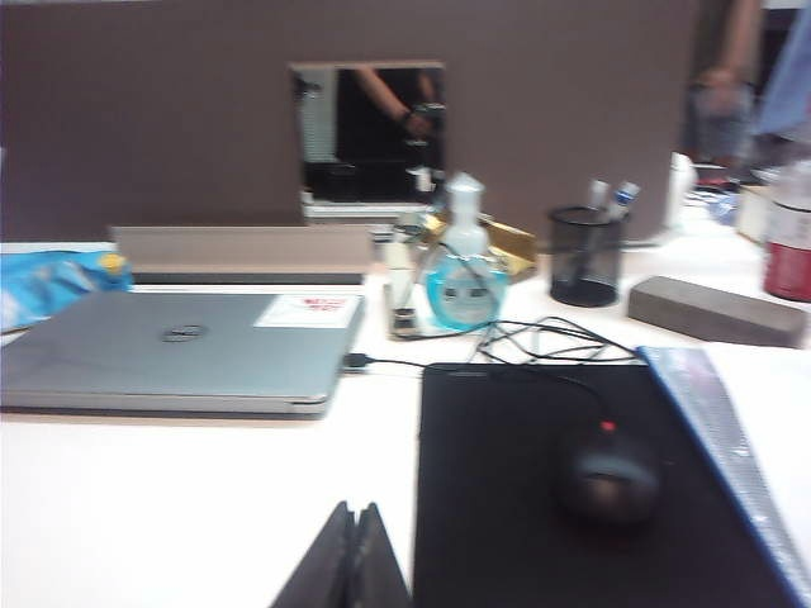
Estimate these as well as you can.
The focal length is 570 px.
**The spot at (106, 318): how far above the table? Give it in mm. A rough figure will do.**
15 mm

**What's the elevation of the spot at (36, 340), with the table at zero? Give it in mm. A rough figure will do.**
15 mm

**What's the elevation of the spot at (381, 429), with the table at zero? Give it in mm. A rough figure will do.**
0 mm

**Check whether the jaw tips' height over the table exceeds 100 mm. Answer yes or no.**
yes

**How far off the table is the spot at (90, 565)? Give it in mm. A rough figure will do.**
0 mm

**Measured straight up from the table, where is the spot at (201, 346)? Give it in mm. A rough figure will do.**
19 mm

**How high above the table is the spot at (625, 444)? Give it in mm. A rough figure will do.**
34 mm

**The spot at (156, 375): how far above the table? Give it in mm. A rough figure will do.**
19 mm

